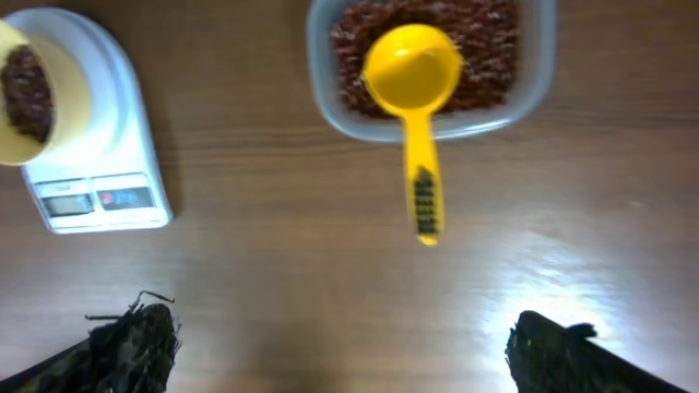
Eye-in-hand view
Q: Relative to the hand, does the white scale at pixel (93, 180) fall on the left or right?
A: left
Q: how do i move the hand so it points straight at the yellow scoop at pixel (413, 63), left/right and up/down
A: right by 1.9 inches / up by 2.0 inches
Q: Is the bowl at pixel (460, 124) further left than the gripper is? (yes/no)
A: no
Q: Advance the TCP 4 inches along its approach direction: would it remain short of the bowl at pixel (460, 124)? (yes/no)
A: yes
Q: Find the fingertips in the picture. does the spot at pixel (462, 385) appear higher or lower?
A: lower
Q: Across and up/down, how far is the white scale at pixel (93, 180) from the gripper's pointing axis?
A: left by 10.6 inches / down by 2.7 inches
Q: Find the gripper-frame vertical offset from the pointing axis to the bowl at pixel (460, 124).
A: up by 0.5 inches
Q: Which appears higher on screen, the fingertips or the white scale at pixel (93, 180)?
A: the white scale at pixel (93, 180)
